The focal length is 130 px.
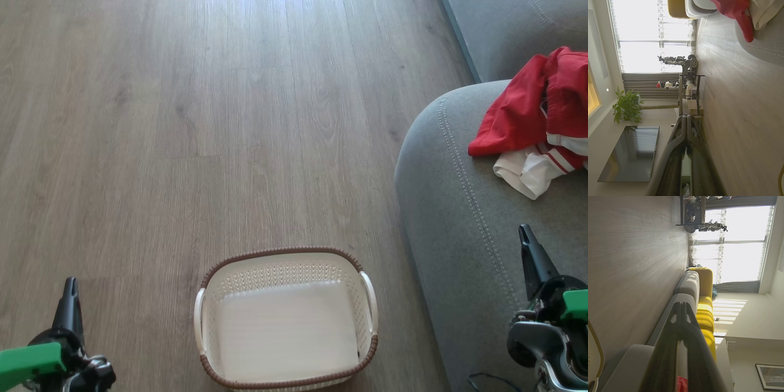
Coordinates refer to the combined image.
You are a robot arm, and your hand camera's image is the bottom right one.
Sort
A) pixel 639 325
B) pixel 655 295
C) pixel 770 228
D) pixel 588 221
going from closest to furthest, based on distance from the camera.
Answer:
pixel 588 221 < pixel 639 325 < pixel 655 295 < pixel 770 228

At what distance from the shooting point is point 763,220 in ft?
11.718

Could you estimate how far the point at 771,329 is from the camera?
8.905 feet

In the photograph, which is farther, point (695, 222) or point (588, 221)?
point (695, 222)

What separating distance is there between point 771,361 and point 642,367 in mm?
2678

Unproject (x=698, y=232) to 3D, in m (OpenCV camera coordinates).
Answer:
(0.355, -1.756, 3.735)

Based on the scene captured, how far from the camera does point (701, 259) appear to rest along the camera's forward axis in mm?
4036

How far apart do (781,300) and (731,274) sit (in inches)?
61.65

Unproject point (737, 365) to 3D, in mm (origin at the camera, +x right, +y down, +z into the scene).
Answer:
(896, 1246, 2320)

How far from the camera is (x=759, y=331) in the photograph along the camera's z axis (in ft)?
8.721

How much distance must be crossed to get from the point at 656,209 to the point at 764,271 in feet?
12.652

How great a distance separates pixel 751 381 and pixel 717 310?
1.601 metres

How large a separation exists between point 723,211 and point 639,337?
12.299 ft

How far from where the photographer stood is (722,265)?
410.7 centimetres

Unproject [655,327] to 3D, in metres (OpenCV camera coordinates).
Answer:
(-0.317, 0.346, 1.363)

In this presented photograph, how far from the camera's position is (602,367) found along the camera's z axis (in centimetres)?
44.2

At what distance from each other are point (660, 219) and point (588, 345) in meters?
1.387

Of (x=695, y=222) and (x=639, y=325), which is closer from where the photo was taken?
(x=639, y=325)

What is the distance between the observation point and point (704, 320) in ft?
7.526

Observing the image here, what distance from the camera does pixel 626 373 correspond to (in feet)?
1.822

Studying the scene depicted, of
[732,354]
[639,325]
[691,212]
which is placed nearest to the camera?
[639,325]

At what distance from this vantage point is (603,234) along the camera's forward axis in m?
0.624

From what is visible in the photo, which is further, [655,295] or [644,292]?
[655,295]
